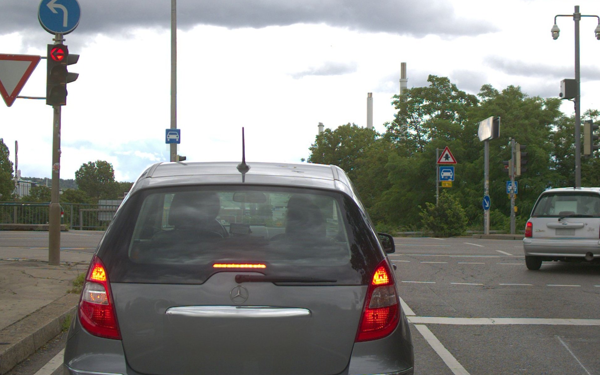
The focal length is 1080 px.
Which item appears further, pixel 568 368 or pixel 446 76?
pixel 446 76

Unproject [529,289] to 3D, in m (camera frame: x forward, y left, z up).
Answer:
(15.22, -3.23, -1.43)

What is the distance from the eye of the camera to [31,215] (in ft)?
134

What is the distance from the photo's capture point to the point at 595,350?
968 cm

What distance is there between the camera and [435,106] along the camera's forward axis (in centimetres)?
7252

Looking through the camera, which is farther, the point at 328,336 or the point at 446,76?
the point at 446,76

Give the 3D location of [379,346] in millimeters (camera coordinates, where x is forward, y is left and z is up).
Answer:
(5139, -379, -752)

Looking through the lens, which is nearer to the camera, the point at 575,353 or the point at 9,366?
the point at 9,366

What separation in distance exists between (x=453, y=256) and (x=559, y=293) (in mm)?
6539

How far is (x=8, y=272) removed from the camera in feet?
46.5

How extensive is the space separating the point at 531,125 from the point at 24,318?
4659 centimetres

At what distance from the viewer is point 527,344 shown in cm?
990

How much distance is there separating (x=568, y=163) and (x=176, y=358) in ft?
171

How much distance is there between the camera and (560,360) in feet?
29.8

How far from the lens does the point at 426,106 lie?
239 ft

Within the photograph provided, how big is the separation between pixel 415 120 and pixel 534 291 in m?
60.8

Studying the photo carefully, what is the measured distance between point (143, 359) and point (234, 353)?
428 mm

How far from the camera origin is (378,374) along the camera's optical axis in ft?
16.9

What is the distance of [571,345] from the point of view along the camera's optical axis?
32.2 ft

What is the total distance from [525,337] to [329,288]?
5.68 m

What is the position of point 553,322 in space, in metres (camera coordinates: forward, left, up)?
(11.50, -2.70, -1.43)

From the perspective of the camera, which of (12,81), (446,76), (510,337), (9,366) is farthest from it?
(446,76)

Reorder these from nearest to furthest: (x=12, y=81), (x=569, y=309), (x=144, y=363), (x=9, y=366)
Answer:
(x=144, y=363)
(x=9, y=366)
(x=569, y=309)
(x=12, y=81)
